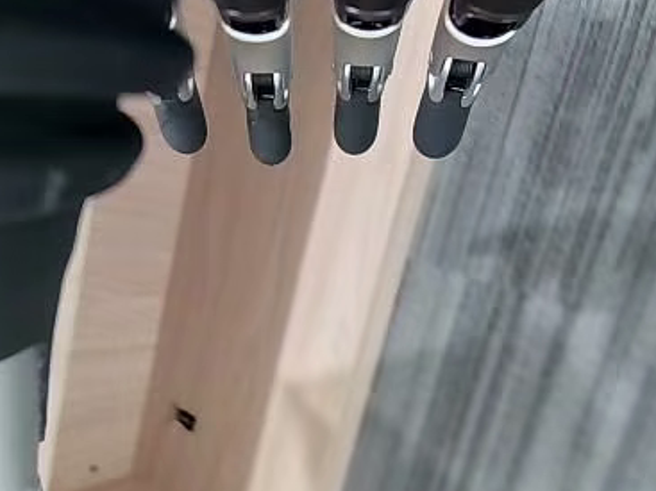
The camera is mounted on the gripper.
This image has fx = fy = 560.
Prompt: I want the one farther from the camera, the spot at x=651, y=274 or the spot at x=324, y=324. Tell me briefly.
Response: The spot at x=324, y=324 is more distant.

Prompt: What's the 3D distance the spot at x=628, y=209 to the spot at x=324, y=324? No need to be exact. Tell me briefly.
Response: Around 33 cm.

Prompt: Quick check: how far is the spot at x=354, y=181 from the spot at x=651, y=274? No need to be exact. Tell me briefly.
Response: 31 cm

Prompt: how far behind the spot at x=18, y=133, depth-wise, is the spot at x=354, y=181? No need to be exact. Tell me briefly.
Response: 63 cm, approximately.

Prompt: I need the actual distance from the spot at x=177, y=450 to the spot at x=467, y=356, not the on-screen one. No need to be exact. Tell me briefly.
Response: I'd say 43 cm.

